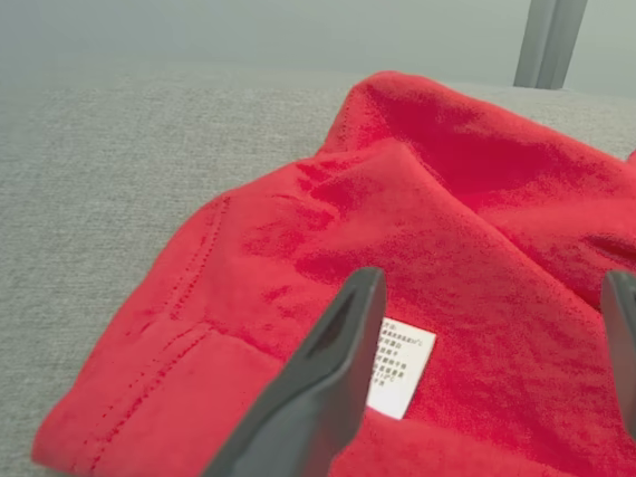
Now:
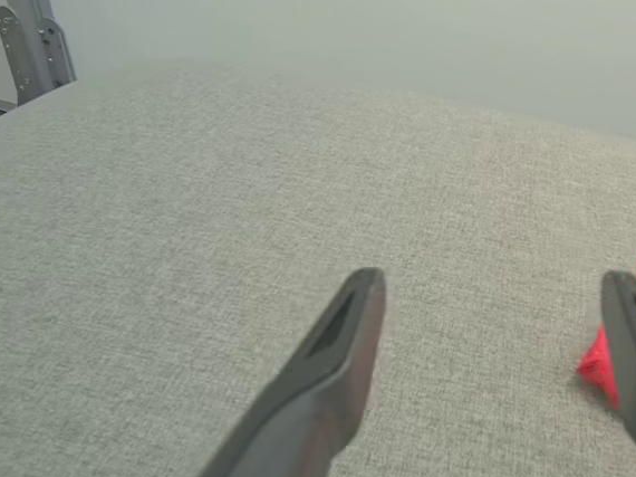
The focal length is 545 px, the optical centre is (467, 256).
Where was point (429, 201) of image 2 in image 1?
[68, 192]
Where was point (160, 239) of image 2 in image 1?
out of view
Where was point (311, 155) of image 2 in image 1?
out of view
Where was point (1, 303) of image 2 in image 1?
out of view
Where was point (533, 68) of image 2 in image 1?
[284, 9]
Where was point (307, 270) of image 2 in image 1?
out of view
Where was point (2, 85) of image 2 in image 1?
out of view
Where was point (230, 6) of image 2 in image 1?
out of view
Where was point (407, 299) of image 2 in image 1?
[10, 332]
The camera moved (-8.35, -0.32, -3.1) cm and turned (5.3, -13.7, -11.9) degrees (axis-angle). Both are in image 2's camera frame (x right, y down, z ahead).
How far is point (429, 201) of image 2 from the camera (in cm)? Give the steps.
In image 1: (68, 192)
Lens distortion: too large to triangulate
Estimated depth ≈ 29.5 cm
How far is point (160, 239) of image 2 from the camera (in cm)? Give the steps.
In image 1: out of view, so can't triangulate
Estimated depth ≈ 24.5 cm
